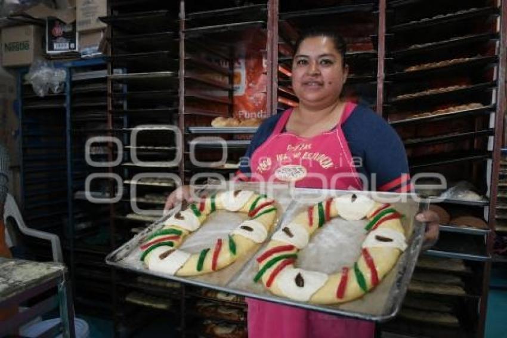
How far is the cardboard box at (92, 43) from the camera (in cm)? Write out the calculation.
Edges: (92, 31), (91, 56)
Real size: about 23.1 cm
Size in the image = sqrt((92 - 91)^2 + (56 - 31)^2) = 25 px
Focal length: about 340 px
Depth = focal length * real size / size in the image = 340 * 23.1 / 25 = 314.2 cm
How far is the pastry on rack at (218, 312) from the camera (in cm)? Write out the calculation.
Edges: (196, 307), (245, 315)
Real size: about 38.6 cm
Size in the image = sqrt((245 - 196)^2 + (315 - 307)^2) = 50 px
Depth = focal length * real size / size in the image = 340 * 38.6 / 50 = 262.5 cm
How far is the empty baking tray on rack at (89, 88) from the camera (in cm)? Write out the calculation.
Edges: (71, 89), (107, 86)
Real size: about 31.7 cm
Size in the image = sqrt((107 - 71)^2 + (89 - 86)^2) = 36 px
Depth = focal length * real size / size in the image = 340 * 31.7 / 36 = 299.4 cm
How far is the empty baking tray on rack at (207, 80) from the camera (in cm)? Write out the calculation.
Edges: (184, 72), (231, 86)
Real size: about 39.0 cm
Size in the image = sqrt((231 - 184)^2 + (86 - 72)^2) = 49 px
Depth = focal length * real size / size in the image = 340 * 39.0 / 49 = 270.6 cm
